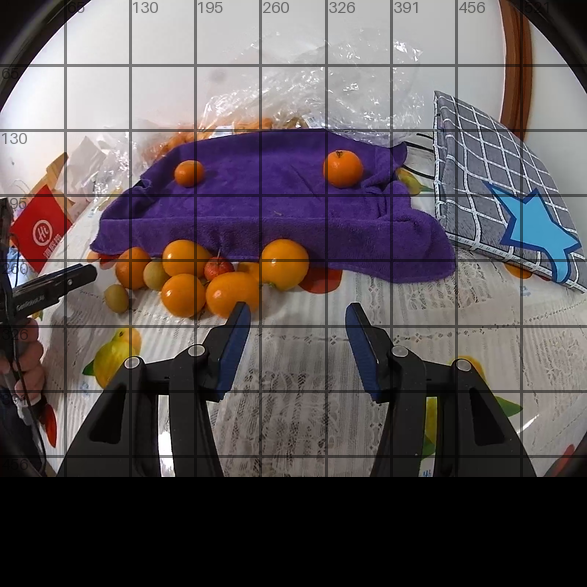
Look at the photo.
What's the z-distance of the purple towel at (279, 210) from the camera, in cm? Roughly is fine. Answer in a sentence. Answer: It's 22 centimetres away.
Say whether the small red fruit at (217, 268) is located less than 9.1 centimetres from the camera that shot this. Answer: no
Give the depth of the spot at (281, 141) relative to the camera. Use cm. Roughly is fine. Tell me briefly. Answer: Depth: 30 centimetres.
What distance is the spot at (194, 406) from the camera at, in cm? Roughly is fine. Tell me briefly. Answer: Roughly 5 centimetres.
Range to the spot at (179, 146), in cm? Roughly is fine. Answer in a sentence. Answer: I'd say 32 centimetres.
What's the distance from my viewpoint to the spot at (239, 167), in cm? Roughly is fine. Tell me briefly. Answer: 30 centimetres.
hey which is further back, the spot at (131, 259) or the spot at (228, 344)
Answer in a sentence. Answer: The spot at (131, 259) is deeper.
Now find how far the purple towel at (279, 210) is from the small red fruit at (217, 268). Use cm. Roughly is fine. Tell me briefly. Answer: Estimated: 9 centimetres.
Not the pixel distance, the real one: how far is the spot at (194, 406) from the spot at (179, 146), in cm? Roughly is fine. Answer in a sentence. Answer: It comes to 40 centimetres.
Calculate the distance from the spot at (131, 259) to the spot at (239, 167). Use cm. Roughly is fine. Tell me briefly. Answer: Around 20 centimetres, point to point.
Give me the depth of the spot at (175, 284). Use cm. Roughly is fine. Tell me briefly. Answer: Maybe 14 centimetres.
